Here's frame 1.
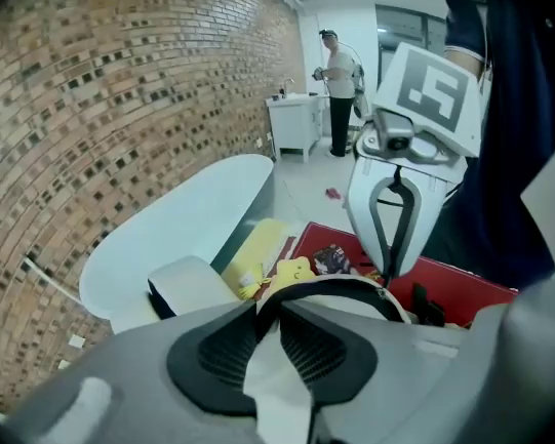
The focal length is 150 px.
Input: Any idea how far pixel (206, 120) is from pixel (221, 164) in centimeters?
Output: The straight-line distance between pixel (206, 120) and pixel (221, 164) is 36.2 centimetres.
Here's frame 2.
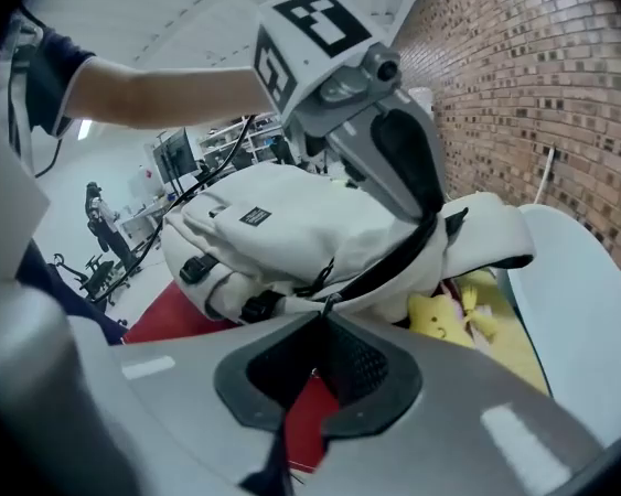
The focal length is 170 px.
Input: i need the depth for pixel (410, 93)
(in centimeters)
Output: Pixel (410, 93) sits 103.9 centimetres from the camera.
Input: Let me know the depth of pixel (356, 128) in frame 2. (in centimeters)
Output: The picture puts pixel (356, 128) in frame 2 at a depth of 9.7 centimetres.
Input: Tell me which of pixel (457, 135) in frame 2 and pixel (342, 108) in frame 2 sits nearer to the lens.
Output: Comparing pixel (457, 135) in frame 2 with pixel (342, 108) in frame 2, the nearer to the camera is pixel (342, 108) in frame 2.
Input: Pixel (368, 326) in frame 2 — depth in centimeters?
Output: Pixel (368, 326) in frame 2 lies at roughly 8.8 centimetres from the camera.
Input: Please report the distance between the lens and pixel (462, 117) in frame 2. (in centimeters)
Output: Relative to the camera, pixel (462, 117) in frame 2 sits at a depth of 79.8 centimetres.
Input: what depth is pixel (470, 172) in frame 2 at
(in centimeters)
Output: The z-distance from the camera to pixel (470, 172) in frame 2 is 94.4 centimetres.
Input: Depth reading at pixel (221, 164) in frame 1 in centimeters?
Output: From the lens, pixel (221, 164) in frame 1 is about 111.5 centimetres away.
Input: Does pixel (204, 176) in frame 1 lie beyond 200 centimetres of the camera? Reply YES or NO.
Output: NO
